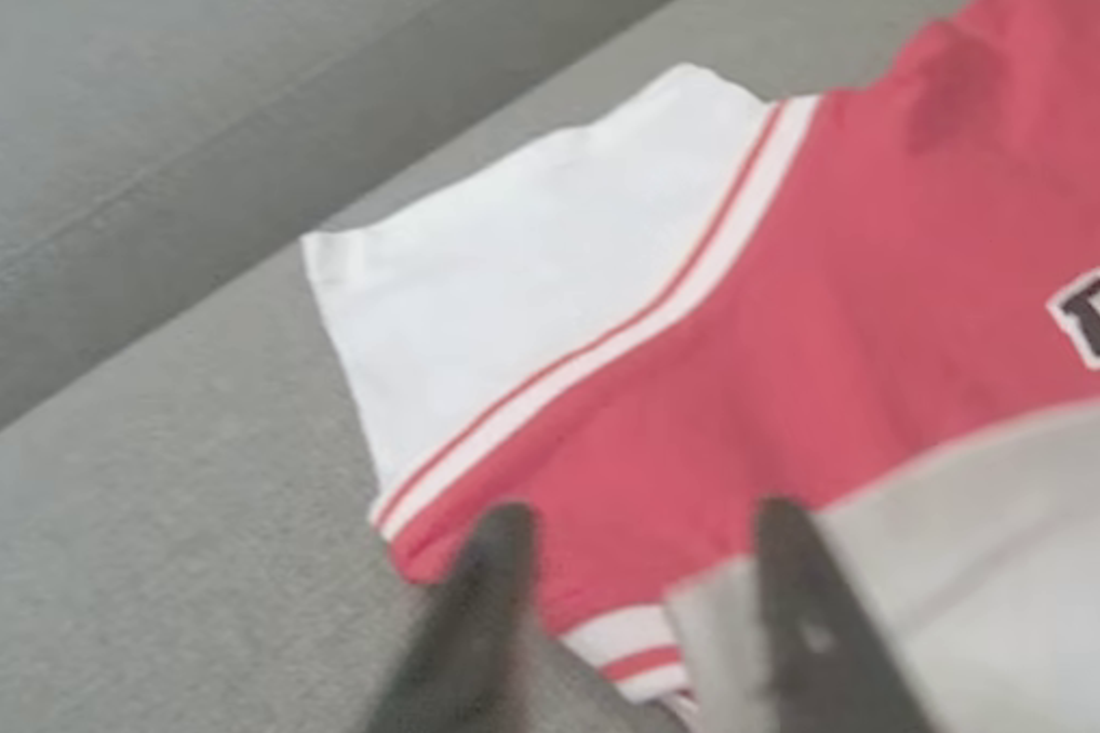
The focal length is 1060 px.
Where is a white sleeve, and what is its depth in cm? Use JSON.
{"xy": [463, 292], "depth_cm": 27.9}
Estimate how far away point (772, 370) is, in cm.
22.8
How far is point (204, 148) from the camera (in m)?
0.431
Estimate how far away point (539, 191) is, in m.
0.302
